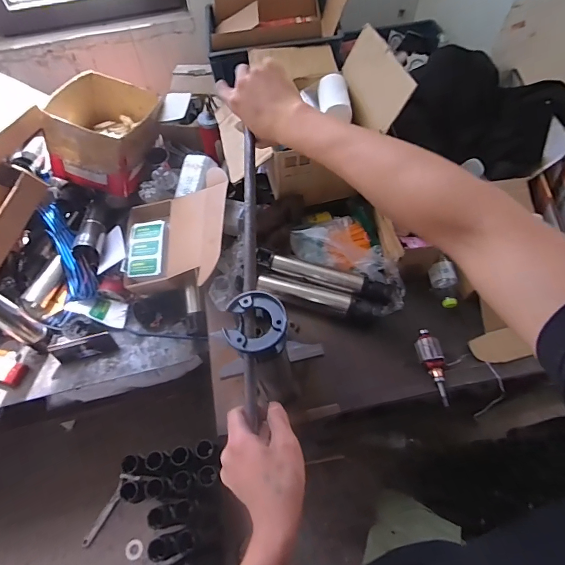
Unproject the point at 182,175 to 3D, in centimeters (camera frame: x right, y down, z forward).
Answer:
(-29.8, -32.0, 111.1)

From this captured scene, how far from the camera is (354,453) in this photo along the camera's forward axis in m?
1.55

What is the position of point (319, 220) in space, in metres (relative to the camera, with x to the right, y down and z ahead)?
(0.102, -0.174, 1.032)

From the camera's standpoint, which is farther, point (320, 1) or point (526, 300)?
point (320, 1)

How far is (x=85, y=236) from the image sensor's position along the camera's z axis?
3.514 ft

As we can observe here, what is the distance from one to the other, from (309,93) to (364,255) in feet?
1.61

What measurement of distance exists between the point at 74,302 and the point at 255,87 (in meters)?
0.92

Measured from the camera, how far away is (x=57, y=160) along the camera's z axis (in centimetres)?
110.1

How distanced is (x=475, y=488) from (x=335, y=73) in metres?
1.28

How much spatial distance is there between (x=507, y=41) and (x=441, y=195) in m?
1.27

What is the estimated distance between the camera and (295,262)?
0.96 metres

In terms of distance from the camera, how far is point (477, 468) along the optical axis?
3.787 ft

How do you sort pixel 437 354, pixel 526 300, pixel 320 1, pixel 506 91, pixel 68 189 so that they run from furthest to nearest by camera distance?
pixel 320 1
pixel 68 189
pixel 506 91
pixel 437 354
pixel 526 300

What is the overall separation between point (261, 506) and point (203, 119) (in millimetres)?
1064

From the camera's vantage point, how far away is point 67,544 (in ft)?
4.54

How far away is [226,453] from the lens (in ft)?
1.27

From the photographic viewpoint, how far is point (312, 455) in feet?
5.03

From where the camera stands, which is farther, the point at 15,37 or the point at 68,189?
the point at 15,37

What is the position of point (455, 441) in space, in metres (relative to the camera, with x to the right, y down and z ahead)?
(0.644, 0.594, 1.384)

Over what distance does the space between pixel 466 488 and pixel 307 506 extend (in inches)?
23.99

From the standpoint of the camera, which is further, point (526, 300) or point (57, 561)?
point (57, 561)

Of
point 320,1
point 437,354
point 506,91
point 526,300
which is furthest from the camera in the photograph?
point 320,1

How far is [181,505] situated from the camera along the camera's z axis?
3.680 ft
